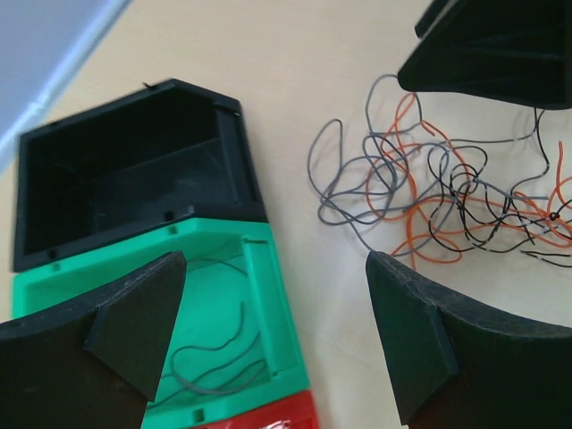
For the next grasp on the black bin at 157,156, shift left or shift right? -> Left.
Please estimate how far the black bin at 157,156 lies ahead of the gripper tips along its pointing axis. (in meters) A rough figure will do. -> 0.18 meters.
